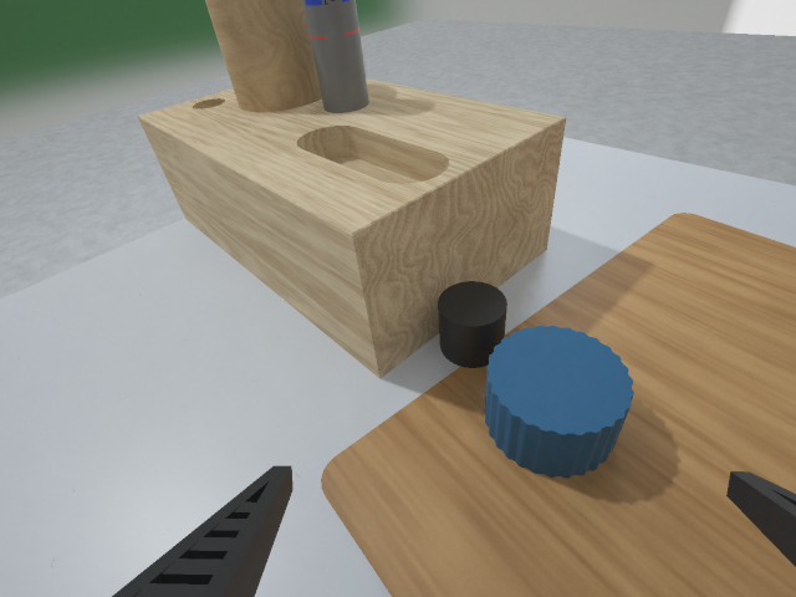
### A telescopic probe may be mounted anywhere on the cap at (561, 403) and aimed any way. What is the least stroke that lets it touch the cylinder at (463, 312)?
0.9 cm.

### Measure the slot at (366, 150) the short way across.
3.1 cm.

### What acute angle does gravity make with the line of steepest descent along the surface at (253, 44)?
0°.

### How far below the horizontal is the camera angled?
40°.

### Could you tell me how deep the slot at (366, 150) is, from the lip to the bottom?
1.6 cm.

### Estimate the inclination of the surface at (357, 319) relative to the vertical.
0°.

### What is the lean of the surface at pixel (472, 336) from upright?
0°.

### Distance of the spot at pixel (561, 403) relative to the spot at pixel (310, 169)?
12.8 cm.

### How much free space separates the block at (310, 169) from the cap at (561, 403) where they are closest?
3.7 cm.

